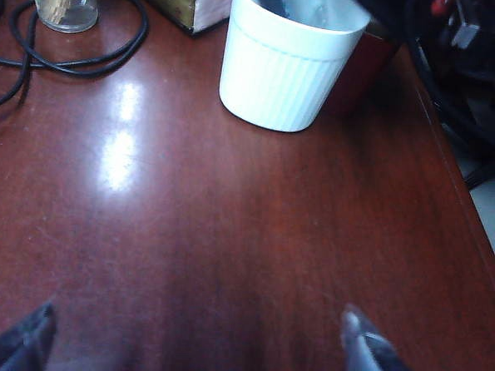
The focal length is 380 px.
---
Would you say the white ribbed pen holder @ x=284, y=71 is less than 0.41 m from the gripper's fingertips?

Yep.

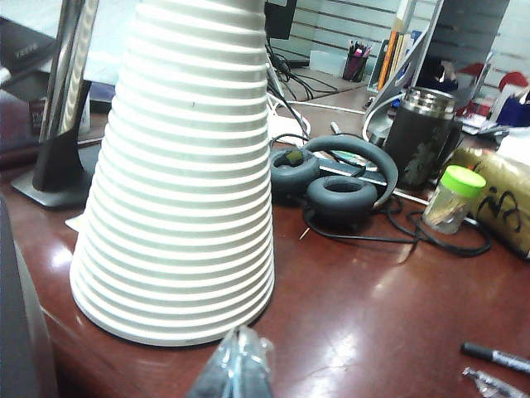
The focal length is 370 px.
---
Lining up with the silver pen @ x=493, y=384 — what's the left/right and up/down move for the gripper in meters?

Shift it 0.178 m to the right and 0.185 m down.

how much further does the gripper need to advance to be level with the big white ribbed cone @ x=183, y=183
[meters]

About 0.146 m.

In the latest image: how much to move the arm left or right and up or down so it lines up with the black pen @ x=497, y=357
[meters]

Go 0.192 m to the right and 0.182 m down.

